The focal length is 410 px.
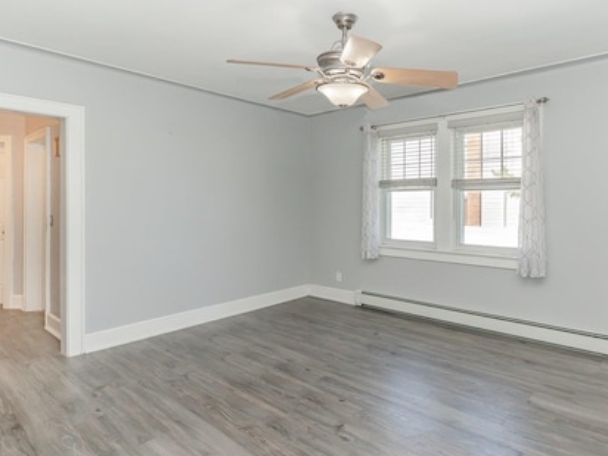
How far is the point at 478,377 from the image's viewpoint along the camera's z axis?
306cm

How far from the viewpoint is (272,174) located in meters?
5.31

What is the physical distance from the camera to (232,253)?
4961mm

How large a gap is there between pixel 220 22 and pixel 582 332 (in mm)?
3834

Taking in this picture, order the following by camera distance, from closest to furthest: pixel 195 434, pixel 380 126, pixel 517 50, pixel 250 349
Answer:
pixel 195 434 → pixel 517 50 → pixel 250 349 → pixel 380 126

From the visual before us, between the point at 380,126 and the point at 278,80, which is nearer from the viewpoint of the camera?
the point at 278,80

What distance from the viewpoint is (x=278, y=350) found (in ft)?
12.5

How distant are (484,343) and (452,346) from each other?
333 mm

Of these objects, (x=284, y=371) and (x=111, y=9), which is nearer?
(x=111, y=9)

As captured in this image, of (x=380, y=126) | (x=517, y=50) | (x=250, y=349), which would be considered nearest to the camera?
(x=517, y=50)

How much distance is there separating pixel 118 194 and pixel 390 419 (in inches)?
122

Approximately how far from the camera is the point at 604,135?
126 inches

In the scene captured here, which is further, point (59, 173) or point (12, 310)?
point (12, 310)

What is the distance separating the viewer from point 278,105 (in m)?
5.08

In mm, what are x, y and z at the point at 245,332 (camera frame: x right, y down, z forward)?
(-565, 1053, 4311)

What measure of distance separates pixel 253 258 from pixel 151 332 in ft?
4.57

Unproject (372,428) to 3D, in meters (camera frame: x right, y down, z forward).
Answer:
(0.42, 1.19, 2.48)

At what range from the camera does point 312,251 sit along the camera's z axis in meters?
5.77

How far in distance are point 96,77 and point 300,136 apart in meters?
2.52

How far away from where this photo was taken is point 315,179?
5.72 metres

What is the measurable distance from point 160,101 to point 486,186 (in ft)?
11.3

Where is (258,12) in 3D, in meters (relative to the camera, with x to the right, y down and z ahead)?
(-0.28, -1.38, 2.57)

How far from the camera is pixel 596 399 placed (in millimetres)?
2636
